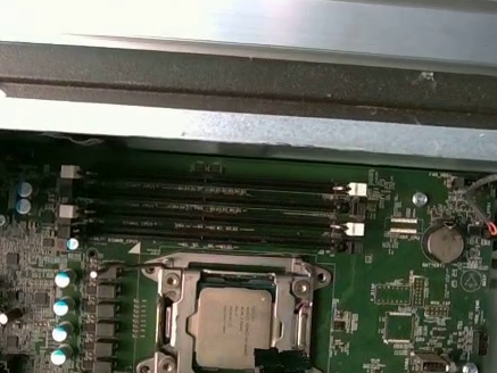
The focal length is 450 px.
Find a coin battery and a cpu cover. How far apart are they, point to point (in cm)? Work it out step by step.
Coin battery: at (445, 245), depth ≈ 24.5 cm
Cpu cover: at (172, 316), depth ≈ 24.0 cm
Gap across the image ≈ 15.3 cm
Depth gap = 24.5 - 24.0 = 0.5 cm
Total distance = √(gap across the image² + depth gap²) = √(15.3² + 0.5²) = 15.3 cm
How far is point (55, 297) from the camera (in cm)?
24.3
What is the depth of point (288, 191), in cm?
24.6
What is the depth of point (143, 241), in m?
0.244
